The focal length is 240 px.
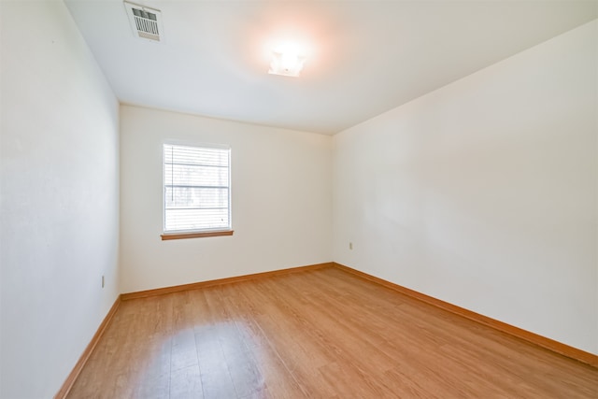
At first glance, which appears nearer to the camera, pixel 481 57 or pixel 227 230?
pixel 481 57

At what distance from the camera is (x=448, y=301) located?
2631 millimetres

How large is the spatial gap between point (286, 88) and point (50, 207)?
7.28 feet

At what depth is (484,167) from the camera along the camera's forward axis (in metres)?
2.34

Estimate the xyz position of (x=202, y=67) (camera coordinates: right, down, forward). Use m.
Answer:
(-0.90, -1.23, 2.21)

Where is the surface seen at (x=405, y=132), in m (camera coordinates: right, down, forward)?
(1.41, -0.89, 3.12)

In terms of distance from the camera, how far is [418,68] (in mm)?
2285

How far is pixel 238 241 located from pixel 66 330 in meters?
2.25

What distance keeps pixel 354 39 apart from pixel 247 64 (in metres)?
0.96

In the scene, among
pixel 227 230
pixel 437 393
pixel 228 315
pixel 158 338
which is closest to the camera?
pixel 437 393

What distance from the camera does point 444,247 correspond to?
2672mm

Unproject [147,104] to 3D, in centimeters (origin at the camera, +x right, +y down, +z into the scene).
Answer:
(-192, -120, 299)

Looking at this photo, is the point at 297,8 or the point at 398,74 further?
the point at 398,74

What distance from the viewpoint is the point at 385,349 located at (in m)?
1.95

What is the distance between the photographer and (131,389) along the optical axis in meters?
1.54

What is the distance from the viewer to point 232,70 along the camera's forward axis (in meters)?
2.26

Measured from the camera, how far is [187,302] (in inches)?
114

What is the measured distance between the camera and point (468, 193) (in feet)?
8.09

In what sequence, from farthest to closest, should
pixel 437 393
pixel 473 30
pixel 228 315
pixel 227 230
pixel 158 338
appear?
pixel 227 230 > pixel 228 315 > pixel 158 338 > pixel 473 30 > pixel 437 393

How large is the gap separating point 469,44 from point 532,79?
2.18 ft

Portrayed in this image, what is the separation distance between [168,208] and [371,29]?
311 cm

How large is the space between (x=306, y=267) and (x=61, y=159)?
3.53 m

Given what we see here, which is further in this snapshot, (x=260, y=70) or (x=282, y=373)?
(x=260, y=70)
